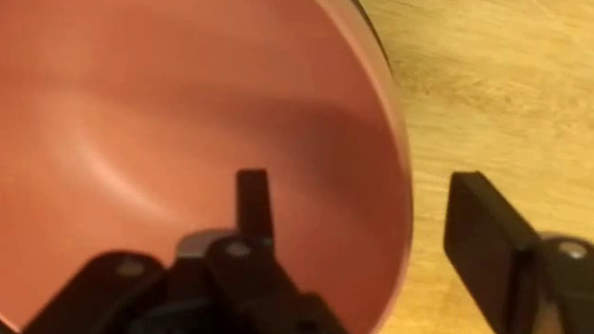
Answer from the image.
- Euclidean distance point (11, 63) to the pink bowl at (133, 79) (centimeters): 4
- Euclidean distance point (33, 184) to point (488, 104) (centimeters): 18
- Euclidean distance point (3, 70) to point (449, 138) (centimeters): 17
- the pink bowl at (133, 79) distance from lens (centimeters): 25
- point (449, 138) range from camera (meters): 0.29
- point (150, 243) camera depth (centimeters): 27
